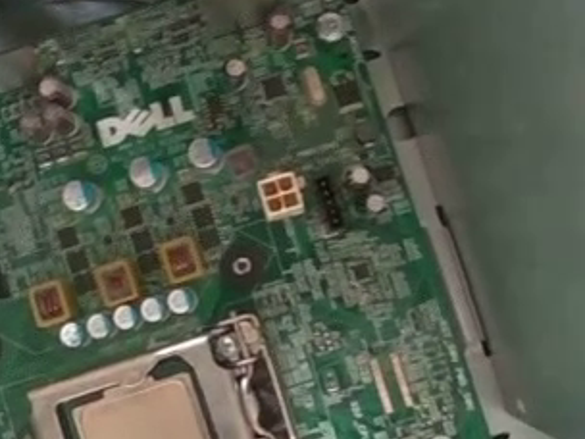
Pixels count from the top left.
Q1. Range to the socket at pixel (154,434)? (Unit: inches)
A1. About 7.7 inches

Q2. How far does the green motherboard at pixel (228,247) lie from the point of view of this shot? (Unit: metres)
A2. About 0.207 metres

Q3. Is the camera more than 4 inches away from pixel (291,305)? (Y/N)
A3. Y

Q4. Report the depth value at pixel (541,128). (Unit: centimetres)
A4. About 13.4 centimetres

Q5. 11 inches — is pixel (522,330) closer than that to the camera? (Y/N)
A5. Y

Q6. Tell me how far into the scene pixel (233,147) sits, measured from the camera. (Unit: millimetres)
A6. About 211 millimetres

